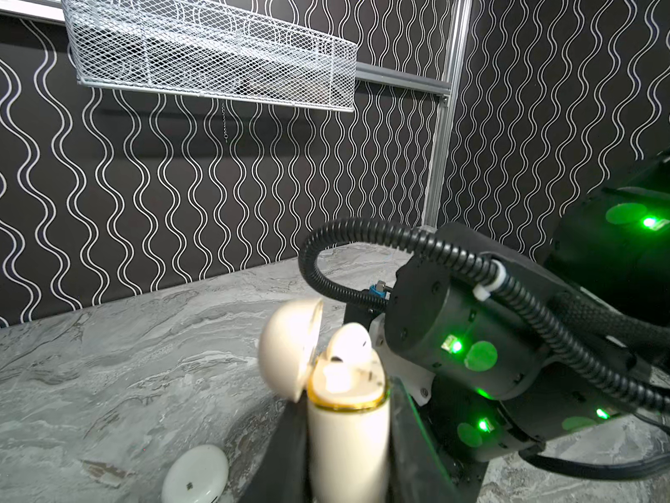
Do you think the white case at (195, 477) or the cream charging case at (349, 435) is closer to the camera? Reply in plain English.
The cream charging case, it seems.

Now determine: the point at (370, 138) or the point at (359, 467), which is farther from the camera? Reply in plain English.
The point at (370, 138) is further.

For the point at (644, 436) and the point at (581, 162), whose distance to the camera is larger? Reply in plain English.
The point at (581, 162) is the farther one.

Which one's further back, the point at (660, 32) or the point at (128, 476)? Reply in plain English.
The point at (660, 32) is further.

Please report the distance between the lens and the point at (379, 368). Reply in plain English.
I'd say 0.078 m.

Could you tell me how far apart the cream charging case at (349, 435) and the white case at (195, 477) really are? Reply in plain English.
Just about 0.255 m.

